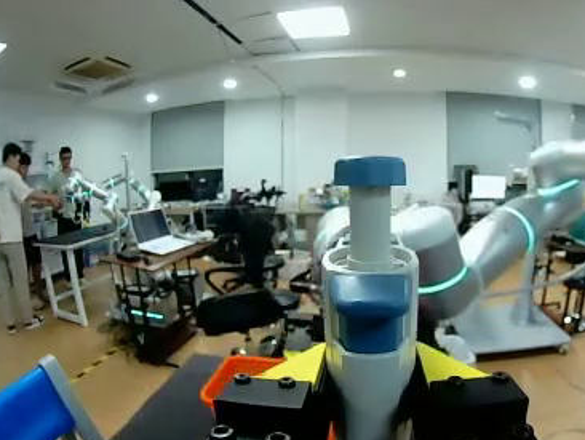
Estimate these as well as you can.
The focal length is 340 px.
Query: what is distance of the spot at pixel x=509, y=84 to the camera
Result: 3.88 m
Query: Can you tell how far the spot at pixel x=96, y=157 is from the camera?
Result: 4.89 m
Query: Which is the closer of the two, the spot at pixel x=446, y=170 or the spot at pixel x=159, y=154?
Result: The spot at pixel x=446, y=170
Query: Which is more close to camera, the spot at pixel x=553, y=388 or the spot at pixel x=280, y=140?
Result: The spot at pixel x=553, y=388
